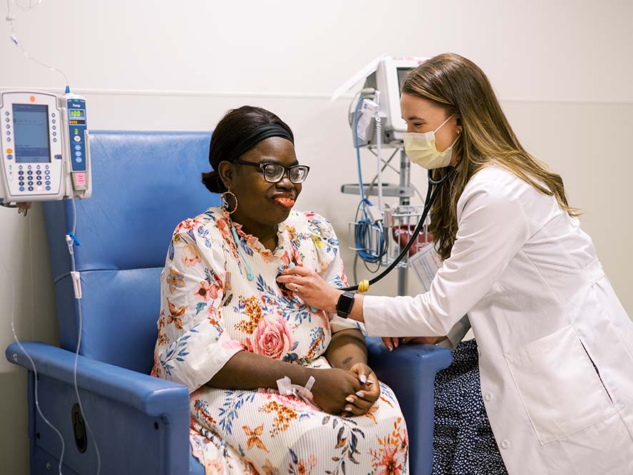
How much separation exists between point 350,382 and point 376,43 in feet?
4.77

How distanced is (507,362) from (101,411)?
0.95 m

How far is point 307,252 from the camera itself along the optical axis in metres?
2.02

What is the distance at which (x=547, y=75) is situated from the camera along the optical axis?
311cm

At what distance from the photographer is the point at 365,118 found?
2.41 meters

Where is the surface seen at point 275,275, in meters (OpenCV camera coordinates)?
(-0.10, 0.10, 1.92)

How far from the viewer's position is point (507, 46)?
3.01 m

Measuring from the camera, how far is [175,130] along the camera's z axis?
7.54 feet

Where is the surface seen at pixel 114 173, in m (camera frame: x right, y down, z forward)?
(-0.55, -0.17, 2.06)

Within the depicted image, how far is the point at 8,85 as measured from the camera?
2.12 m

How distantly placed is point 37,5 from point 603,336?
173 cm

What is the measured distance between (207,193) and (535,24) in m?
1.65

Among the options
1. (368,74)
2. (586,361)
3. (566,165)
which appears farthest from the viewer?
(566,165)

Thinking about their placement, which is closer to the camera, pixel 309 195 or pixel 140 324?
pixel 140 324

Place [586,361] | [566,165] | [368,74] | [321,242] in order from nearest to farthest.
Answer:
[586,361] → [321,242] → [368,74] → [566,165]

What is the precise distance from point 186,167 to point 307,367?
73 cm

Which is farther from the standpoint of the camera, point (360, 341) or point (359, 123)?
point (359, 123)

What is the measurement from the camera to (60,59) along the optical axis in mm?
2170

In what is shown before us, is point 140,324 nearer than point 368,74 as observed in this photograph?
Yes

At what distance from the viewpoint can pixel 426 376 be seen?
185 centimetres

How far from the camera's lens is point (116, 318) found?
79.2 inches

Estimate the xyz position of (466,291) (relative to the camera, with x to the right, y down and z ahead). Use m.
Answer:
(0.35, 0.13, 1.77)

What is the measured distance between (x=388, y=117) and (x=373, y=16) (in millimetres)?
567
